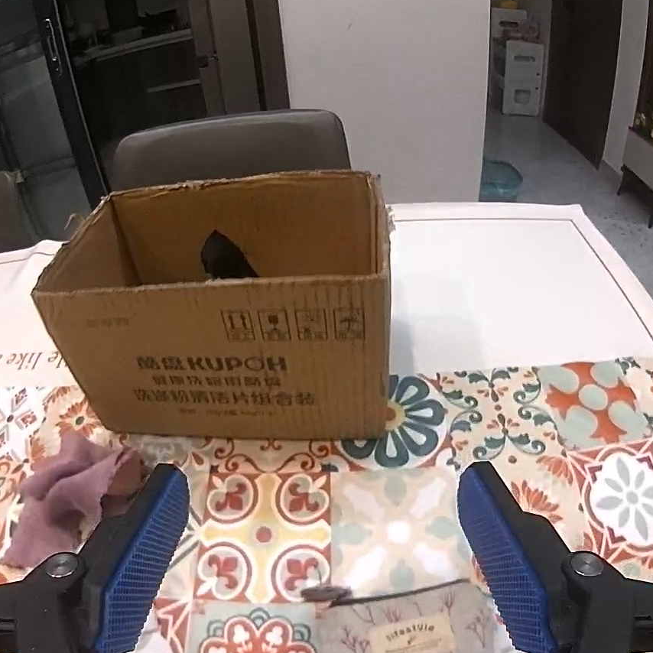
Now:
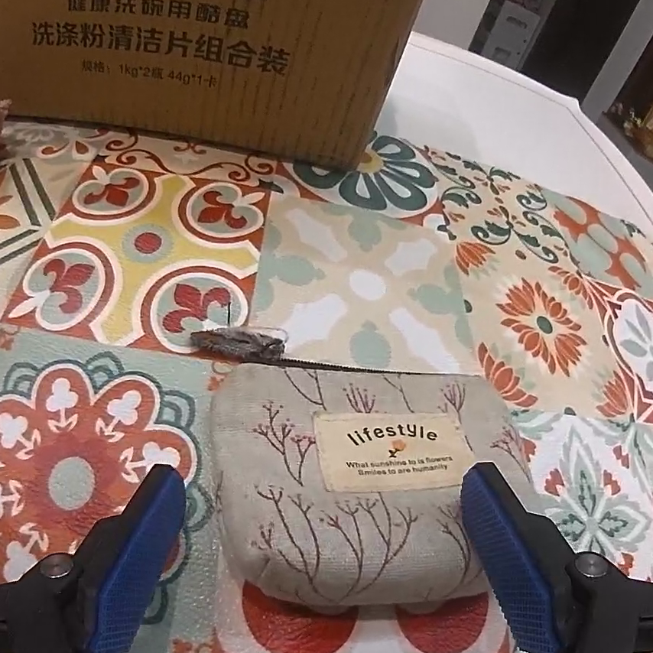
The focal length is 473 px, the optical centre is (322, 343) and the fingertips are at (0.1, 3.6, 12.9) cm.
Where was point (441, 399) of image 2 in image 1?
[439, 603]
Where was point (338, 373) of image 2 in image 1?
[380, 601]
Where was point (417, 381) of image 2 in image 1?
[425, 595]
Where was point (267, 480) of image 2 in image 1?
out of view
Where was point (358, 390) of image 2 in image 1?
[392, 609]
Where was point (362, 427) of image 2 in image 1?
[393, 630]
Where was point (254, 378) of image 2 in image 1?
[336, 615]
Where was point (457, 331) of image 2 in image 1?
[458, 548]
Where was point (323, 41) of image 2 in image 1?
[332, 384]
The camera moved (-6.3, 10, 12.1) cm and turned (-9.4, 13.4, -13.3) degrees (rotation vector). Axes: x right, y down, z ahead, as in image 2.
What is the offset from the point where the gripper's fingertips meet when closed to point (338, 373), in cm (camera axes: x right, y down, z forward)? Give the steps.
Match in image 1: (380, 601)
Lens distortion: too large to triangulate
Depth: about 15.3 cm
Right of the camera = (x - centre x) * depth / focal length = (338 - 322) * 15.3 / 473 = 0.5 cm
Down from the camera = (y - centre y) * depth / focal length = (373 - 343) * 15.3 / 473 = 1.0 cm
Offset = (right, down, depth) - fingertips = (0.5, 1.0, 15.3) - (0.1, 3.6, 12.9) = (0.4, -2.6, 2.4) cm
If I closed now, would that point be between the fingertips? no
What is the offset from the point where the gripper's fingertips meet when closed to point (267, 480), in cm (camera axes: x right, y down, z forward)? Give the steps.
Match in image 1: out of view, so can't triangulate
Depth: about 11.4 cm
Right of the camera = (x - centre x) * depth / focal length = (267 - 322) * 11.4 / 473 = -1.3 cm
Down from the camera = (y - centre y) * depth / focal length = (480 - 343) * 11.4 / 473 = 3.3 cm
Offset = (right, down, depth) - fingertips = (-1.3, 3.3, 11.4) - (0.1, 3.6, 12.9) = (-1.4, -0.3, -1.5) cm
If I closed now, would that point be between the fingertips? yes
